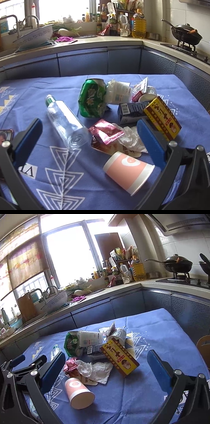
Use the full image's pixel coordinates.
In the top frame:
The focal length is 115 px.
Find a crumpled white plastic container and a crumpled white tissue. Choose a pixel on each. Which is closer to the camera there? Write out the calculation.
Crumpled white plastic container: pixel (117, 92), depth ≈ 29.8 cm
Crumpled white tissue: pixel (130, 136), depth ≈ 23.7 cm
Compare the depths: 23.7 < 29.8
Answer: crumpled white tissue
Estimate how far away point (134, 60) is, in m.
0.978
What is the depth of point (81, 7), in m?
1.122
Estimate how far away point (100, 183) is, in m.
0.175
